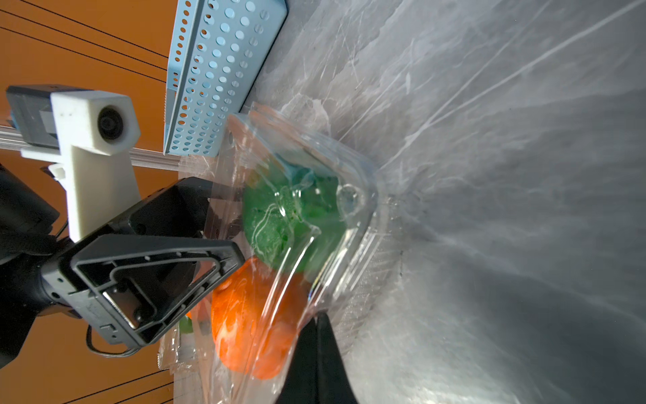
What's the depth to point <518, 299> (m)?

Its depth is about 0.086 m.

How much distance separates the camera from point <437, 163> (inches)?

4.4 in, roughly.

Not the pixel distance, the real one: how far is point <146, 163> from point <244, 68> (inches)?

About 28.0 in apart.

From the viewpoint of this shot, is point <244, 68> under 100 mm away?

no

